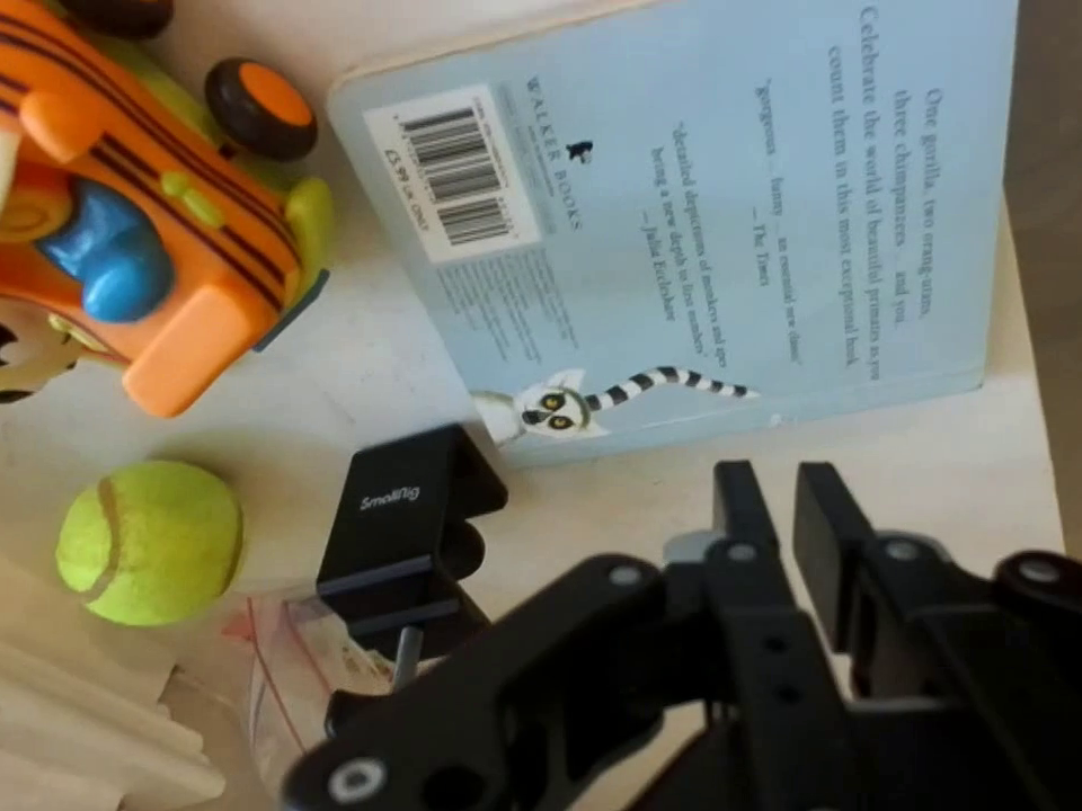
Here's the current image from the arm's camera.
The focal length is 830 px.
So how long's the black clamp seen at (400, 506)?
8.9 cm
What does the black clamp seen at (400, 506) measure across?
5.7 cm
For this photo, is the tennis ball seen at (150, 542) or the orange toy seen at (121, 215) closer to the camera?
the orange toy
